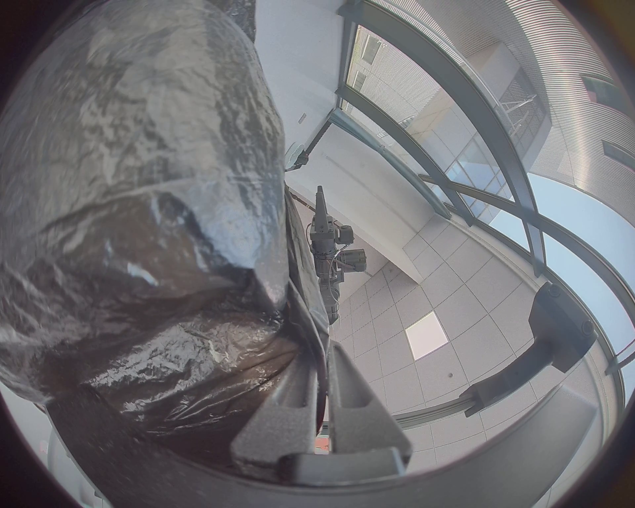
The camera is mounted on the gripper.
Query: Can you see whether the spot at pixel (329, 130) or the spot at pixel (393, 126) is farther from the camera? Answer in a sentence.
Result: I think the spot at pixel (329, 130).
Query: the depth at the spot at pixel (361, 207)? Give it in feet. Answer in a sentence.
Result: It's 10.2 ft away.
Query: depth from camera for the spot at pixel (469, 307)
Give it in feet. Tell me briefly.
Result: Roughly 5.6 ft from the viewpoint.
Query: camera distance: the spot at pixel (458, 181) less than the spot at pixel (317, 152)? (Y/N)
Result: Y
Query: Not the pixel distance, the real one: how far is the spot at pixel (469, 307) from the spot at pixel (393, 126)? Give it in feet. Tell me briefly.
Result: Estimated: 8.1 ft.
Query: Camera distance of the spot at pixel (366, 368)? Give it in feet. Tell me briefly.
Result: Close to 8.8 ft.
